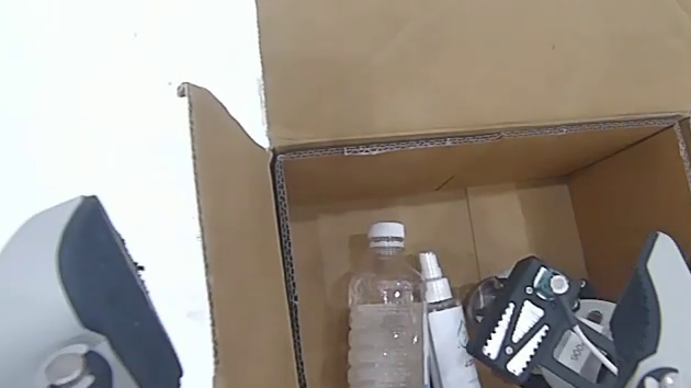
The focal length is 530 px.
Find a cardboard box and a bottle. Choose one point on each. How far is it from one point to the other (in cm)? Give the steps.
Cardboard box: at (499, 89), depth ≈ 32.4 cm
Bottle: at (387, 294), depth ≈ 41.6 cm
Offset in the image plane ≈ 15.7 cm
Depth offset = 41.6 - 32.4 = 9.2 cm
Distance = sqrt(offset in the image plane^2 + depth offset^2) = sqrt(15.7^2 + 9.2^2) = 18.2 cm
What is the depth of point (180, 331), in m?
0.427
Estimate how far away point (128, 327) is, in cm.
9.6
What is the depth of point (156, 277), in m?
0.430
